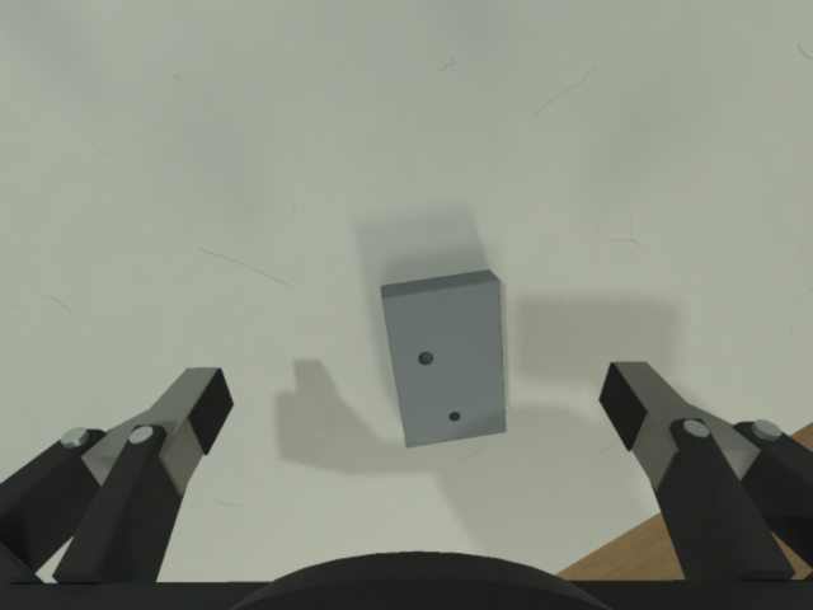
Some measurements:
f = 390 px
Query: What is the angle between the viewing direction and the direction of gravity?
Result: 22°.
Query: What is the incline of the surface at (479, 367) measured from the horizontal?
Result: 0°.
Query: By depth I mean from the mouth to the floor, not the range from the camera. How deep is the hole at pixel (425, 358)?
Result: 0.004 meters.
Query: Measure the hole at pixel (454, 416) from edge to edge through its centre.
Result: 0.005 meters.
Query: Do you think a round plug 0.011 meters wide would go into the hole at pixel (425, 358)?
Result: No.
